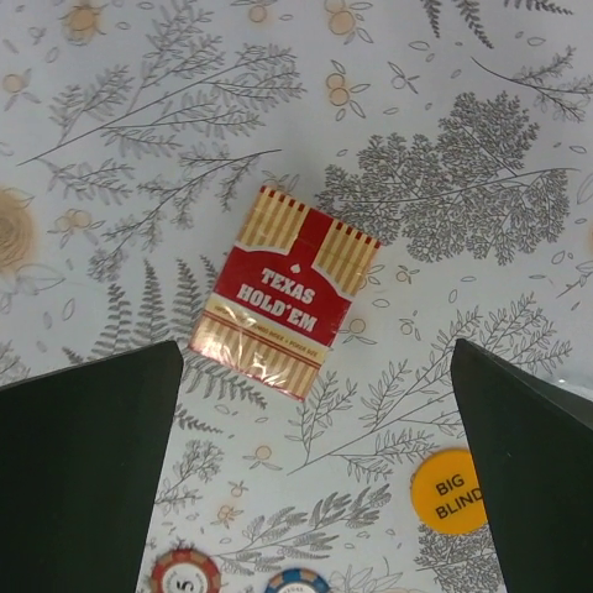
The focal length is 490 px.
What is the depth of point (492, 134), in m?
0.251
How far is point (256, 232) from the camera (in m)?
0.236
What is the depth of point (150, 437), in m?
0.120
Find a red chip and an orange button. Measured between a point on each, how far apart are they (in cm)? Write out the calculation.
Red chip: pixel (182, 571), depth ≈ 27.4 cm
Orange button: pixel (445, 488), depth ≈ 26.8 cm
Offset across the image ≈ 15.7 cm
Depth offset = 27.4 − 26.8 = 0.6 cm
Distance = √(offset across the image² + depth offset²) = √(15.7² + 0.6²) = 15.7 cm
